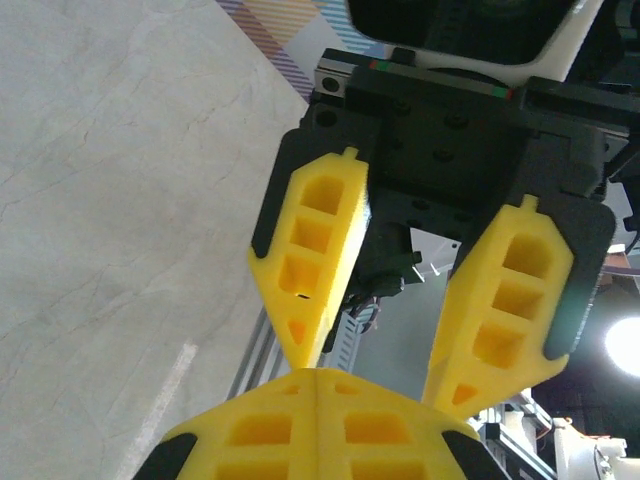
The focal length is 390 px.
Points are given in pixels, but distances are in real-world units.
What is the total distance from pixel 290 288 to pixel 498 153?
2.91 inches

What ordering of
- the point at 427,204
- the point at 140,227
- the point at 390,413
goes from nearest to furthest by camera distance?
the point at 390,413, the point at 427,204, the point at 140,227

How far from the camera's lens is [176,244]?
0.40 meters

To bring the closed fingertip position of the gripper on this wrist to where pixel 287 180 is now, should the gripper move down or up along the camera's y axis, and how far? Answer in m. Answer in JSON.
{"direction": "up", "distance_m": 0.053}

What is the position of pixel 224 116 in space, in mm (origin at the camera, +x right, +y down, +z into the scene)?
(-113, -157, 492)

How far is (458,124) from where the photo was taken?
11.5 cm

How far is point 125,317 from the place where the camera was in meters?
0.34

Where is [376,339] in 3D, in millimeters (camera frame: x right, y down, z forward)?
(93, 147, 586)

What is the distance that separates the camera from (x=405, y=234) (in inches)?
16.65

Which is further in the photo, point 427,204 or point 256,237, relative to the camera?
point 427,204

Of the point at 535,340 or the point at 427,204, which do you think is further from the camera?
the point at 427,204

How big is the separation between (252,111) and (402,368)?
0.43 meters

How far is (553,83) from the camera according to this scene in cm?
11.0

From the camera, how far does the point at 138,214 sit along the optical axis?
0.38 meters

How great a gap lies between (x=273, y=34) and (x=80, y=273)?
1.608 ft

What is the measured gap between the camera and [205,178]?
1.459 ft

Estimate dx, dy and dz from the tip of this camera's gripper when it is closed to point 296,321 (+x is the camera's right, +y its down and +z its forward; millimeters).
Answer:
(-6, -13, 14)

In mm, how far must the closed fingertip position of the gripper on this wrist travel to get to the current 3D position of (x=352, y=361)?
458

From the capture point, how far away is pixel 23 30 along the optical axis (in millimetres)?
350

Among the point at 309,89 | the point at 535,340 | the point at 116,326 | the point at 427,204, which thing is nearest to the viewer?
the point at 535,340

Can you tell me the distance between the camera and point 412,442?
6.1 centimetres

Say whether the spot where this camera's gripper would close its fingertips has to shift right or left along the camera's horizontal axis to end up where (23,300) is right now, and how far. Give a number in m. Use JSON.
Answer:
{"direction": "left", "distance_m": 0.221}

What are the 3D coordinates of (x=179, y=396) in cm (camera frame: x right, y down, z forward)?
(-12.3, 14.1, 35.5)

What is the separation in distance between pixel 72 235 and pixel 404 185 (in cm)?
30.3

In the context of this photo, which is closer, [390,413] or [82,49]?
[390,413]

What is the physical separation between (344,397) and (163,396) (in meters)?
0.32

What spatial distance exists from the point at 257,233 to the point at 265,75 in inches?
20.53
